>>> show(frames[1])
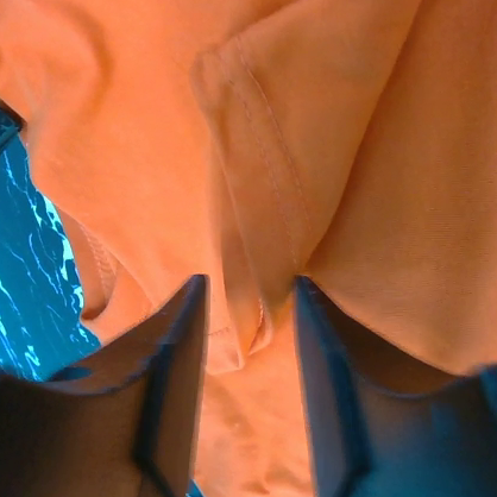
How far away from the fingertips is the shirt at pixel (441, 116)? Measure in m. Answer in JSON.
{"estimate_m": 0.076}
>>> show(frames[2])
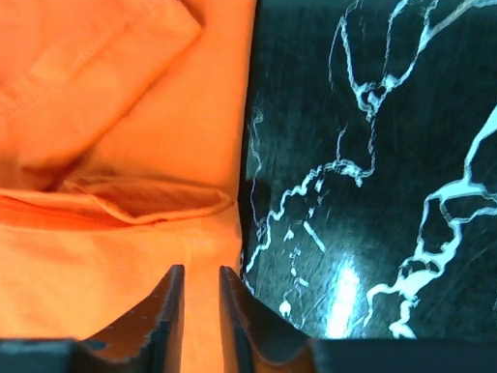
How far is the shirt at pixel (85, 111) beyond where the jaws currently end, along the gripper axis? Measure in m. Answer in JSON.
{"estimate_m": 0.092}
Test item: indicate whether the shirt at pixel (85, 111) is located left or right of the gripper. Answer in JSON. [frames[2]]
{"estimate": "left"}
